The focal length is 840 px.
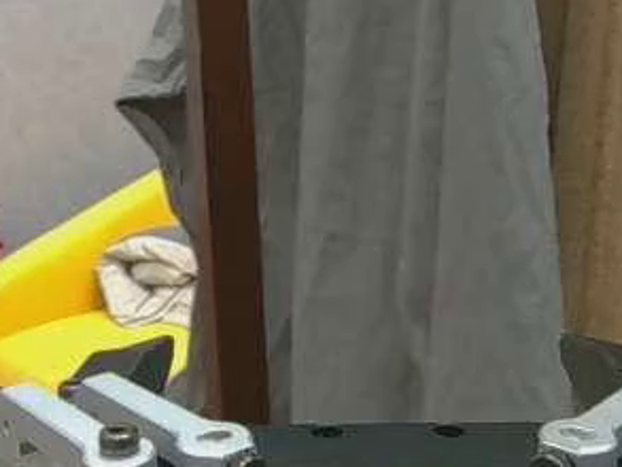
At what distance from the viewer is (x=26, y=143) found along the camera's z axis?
6.883 feet

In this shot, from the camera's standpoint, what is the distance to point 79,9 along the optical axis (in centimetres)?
214.0

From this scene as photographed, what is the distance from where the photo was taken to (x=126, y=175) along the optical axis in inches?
90.50

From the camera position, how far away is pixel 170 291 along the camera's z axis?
1809 mm

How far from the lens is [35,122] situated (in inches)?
82.98

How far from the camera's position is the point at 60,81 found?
213.4cm

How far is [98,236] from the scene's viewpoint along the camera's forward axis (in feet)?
6.206

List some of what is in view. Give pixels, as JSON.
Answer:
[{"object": "rack post", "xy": [213, 22]}, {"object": "grey coat", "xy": [387, 64]}]
